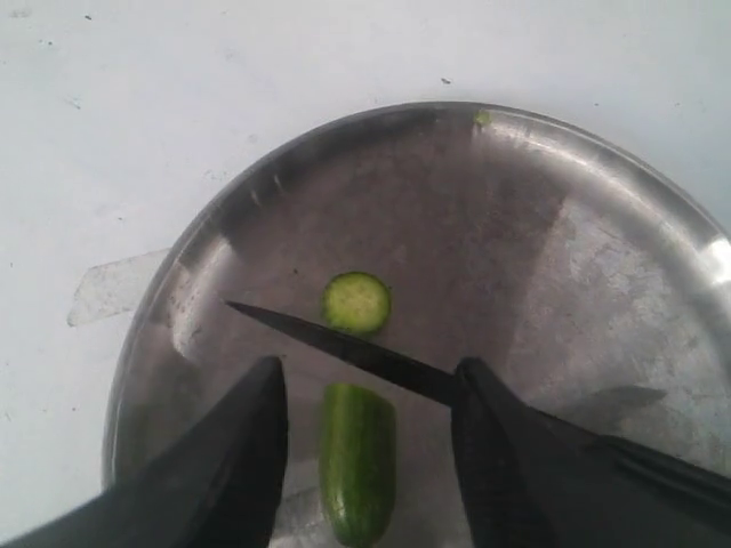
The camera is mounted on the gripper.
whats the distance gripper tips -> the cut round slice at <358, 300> Something like 81 millimetres.
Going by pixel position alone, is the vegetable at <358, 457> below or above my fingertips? The vegetable at <358, 457> appears below the fingertips in the image.
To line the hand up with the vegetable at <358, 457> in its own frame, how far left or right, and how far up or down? Shift 4 millimetres left and 47 millimetres down.
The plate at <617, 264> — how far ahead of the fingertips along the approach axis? 121 millimetres forward.
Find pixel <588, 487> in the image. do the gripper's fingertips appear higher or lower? In the image, the gripper's fingertips appear higher than pixel <588, 487>.
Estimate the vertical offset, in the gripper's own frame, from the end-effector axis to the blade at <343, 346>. The gripper should go 34 millimetres down.
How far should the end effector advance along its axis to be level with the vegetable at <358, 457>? It's 37 millimetres.
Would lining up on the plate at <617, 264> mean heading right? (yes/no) yes
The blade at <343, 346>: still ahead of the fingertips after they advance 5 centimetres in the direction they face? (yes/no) yes
